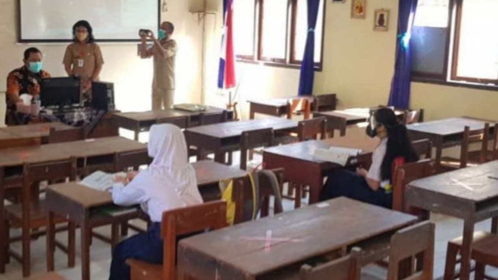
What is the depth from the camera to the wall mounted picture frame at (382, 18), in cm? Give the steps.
Edges: (381, 8), (381, 31)
Real size across the line of sight ~ 26.5 cm
Size in pixels = 31 - 8 = 23 px
Focal length ~ 680 px
Depth = focal length * real size / size in pixels = 680 * 26.5 / 23 = 783.5 cm
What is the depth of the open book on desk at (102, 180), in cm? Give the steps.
Edges: (79, 183), (125, 173)
Real size across the line of sight ~ 27.4 cm
Size in pixels = sqrt((125 - 79)**2 + (183 - 173)**2) = 47 px
Depth = focal length * real size / size in pixels = 680 * 27.4 / 47 = 396.4 cm
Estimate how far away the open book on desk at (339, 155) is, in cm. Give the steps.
Edges: (314, 149), (356, 155)
Real size across the line of sight ~ 30.6 cm
Size in pixels = sqrt((356 - 314)**2 + (155 - 149)**2) = 42 px
Depth = focal length * real size / size in pixels = 680 * 30.6 / 42 = 495.4 cm
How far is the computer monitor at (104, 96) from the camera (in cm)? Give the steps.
Edges: (103, 81), (103, 110)
Real size across the line of sight ~ 28.7 cm
Size in pixels = 110 - 81 = 29 px
Depth = focal length * real size / size in pixels = 680 * 28.7 / 29 = 673.0 cm
